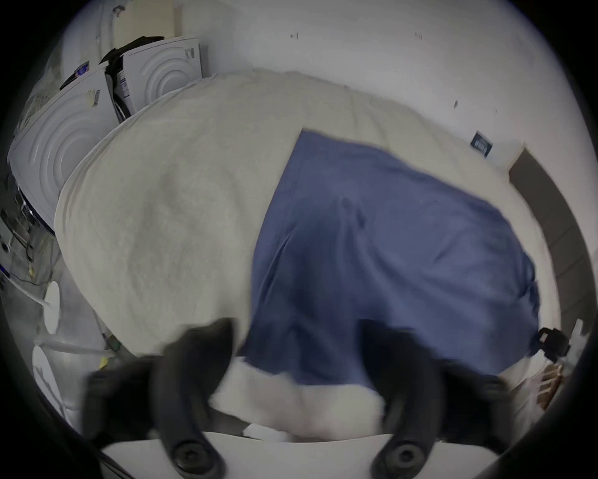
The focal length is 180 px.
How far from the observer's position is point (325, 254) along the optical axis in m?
0.161

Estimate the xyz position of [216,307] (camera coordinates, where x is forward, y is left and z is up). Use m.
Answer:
(0.128, 0.067, -0.055)

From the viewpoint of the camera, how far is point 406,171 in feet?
0.829

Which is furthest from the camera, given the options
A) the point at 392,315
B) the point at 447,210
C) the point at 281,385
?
the point at 447,210

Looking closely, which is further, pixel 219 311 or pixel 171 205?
pixel 171 205

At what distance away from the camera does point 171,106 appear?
347mm

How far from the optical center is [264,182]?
201mm

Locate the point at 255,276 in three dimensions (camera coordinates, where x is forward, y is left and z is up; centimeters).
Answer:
(14.2, 3.6, -3.0)

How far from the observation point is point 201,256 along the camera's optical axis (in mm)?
147

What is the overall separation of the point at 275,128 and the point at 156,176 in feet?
0.694

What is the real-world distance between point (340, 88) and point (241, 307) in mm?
865

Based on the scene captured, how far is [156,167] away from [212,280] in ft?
0.711

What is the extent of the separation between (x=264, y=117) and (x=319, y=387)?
41.6 centimetres

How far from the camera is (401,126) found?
1.240ft

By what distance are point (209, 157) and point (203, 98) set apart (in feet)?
1.245

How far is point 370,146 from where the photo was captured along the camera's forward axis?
0.896 feet

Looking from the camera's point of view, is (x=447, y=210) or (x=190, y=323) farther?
(x=447, y=210)

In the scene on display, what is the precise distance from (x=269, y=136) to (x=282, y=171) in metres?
0.098

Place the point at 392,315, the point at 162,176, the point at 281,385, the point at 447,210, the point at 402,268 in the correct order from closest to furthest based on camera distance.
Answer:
the point at 281,385 → the point at 392,315 → the point at 402,268 → the point at 162,176 → the point at 447,210

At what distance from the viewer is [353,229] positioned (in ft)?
0.578

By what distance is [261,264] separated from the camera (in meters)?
0.148

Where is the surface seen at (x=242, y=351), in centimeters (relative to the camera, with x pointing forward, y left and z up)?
(11.4, 4.4, -8.5)
